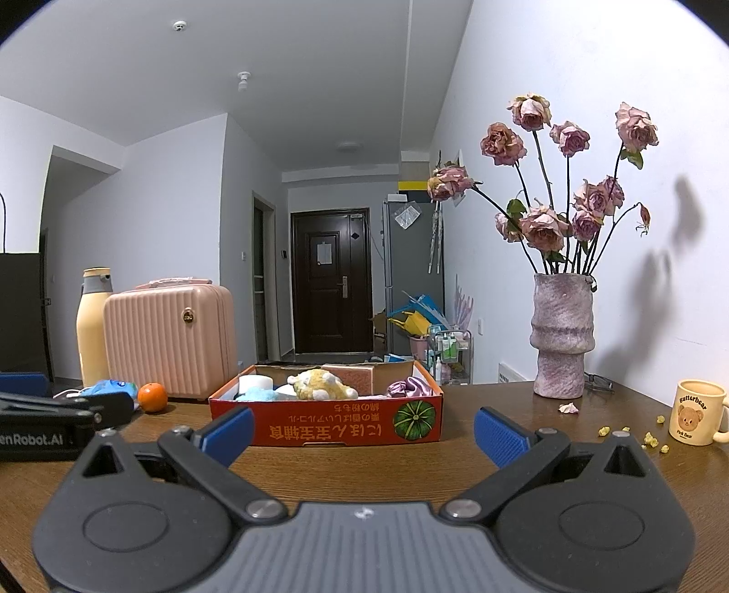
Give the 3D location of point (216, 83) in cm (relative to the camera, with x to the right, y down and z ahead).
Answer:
(-123.4, -203.0, 206.2)

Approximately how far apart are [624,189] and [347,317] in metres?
4.588

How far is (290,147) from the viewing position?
3665mm

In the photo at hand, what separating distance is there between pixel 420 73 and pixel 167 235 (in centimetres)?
261.6

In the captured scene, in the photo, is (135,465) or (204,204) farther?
(204,204)

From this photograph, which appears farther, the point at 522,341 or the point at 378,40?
the point at 378,40

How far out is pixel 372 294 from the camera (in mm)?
5007

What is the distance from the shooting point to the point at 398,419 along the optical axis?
1.467 ft

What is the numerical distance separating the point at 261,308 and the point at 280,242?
1047mm

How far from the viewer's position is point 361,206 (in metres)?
4.804

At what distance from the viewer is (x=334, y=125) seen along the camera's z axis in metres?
3.186

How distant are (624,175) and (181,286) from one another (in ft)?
3.256

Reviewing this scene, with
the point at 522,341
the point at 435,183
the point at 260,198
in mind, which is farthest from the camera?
the point at 260,198

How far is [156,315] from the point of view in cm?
60.2

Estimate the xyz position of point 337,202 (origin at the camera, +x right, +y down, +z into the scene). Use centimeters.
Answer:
(-41.4, -188.6, 480.8)

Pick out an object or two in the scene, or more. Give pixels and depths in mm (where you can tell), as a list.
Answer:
- cream bear mug [695, 412]
- small orange fruit [152, 397]: 549 mm
- open red cardboard box [326, 424]: 445 mm
- brown wooden table [364, 465]: 400 mm
- yellow plush toy [321, 386]: 447 mm
- rough pink vase [562, 335]: 553 mm

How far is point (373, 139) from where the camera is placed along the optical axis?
3.610 m

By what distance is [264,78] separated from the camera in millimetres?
2141
